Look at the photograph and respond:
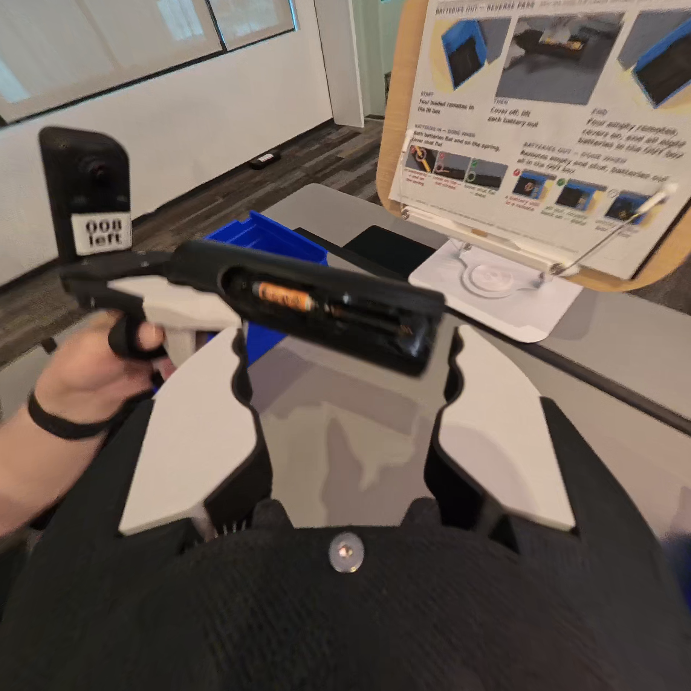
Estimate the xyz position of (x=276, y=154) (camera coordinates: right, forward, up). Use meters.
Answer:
(-0.628, 2.771, 1.760)

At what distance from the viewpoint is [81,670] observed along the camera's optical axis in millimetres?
40

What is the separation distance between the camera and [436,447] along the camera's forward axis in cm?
7.3

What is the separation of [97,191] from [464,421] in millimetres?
273

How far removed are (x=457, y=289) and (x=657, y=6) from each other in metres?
0.32

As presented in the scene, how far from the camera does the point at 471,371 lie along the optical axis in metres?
0.10

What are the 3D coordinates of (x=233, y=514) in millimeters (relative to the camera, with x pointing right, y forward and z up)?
(-25, 70, -38)

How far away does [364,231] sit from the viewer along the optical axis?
0.62 m

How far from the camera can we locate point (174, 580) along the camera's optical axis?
0.05 metres

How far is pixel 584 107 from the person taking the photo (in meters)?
0.25

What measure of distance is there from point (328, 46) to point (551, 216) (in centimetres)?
350.7

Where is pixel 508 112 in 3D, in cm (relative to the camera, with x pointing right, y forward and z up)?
(15.9, 28.8, 22.7)

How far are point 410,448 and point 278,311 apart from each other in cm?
25.8

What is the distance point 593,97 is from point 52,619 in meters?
0.40

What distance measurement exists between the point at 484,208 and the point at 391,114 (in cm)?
17.3

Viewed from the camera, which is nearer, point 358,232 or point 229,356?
point 229,356

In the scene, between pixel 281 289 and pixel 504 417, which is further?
pixel 281 289

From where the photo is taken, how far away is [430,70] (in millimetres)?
322

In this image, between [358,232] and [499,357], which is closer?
[499,357]

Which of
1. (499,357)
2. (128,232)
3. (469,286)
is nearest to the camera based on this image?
(499,357)

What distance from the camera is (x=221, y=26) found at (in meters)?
2.25

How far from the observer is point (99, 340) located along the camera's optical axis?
21.2 cm

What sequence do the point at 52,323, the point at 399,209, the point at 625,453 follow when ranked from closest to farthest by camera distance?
the point at 625,453
the point at 399,209
the point at 52,323
